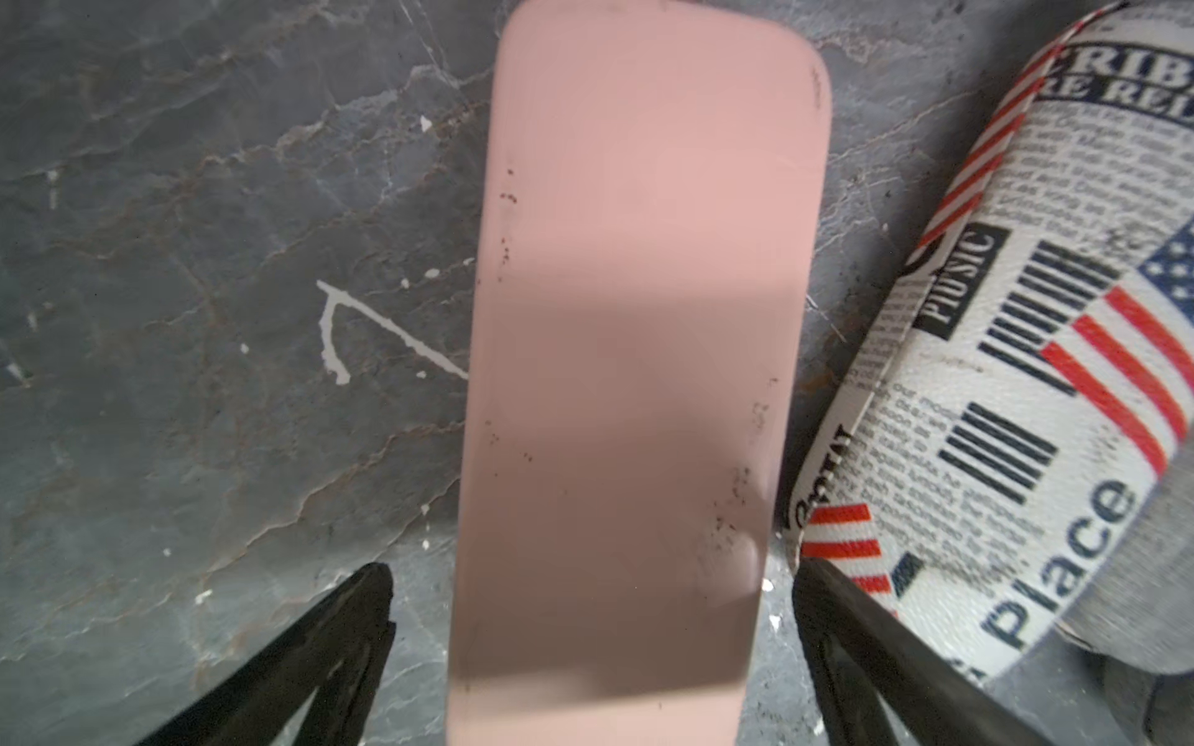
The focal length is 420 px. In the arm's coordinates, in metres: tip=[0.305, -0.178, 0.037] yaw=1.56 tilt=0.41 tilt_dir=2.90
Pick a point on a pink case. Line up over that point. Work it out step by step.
Pink case: at (647, 311)
Spot straight below the gripper: (595, 592)
Error right in the image ≈ 0.009 m
Error up in the image ≈ 0.059 m
Image right, in the arm's axes = (cos(yaw), sin(yaw)) = (cos(1.56), sin(1.56)) = (0.011, 1.000)
Image up, in the arm's axes = (-sin(yaw), cos(yaw)) = (-1.000, 0.011)
Move = error right · image right + error up · image up = 0.009 · (0.011, 1.000) + 0.059 · (-1.000, 0.011) = (-0.059, 0.010) m
Target = tip + move = (0.305, -0.178) + (-0.059, 0.010) = (0.246, -0.168) m
Distance to move = √((-0.059)² + 0.010²) = 0.060 m
Lined up already (within 0.02 m)? 0.060 ≥ 0.02, so no
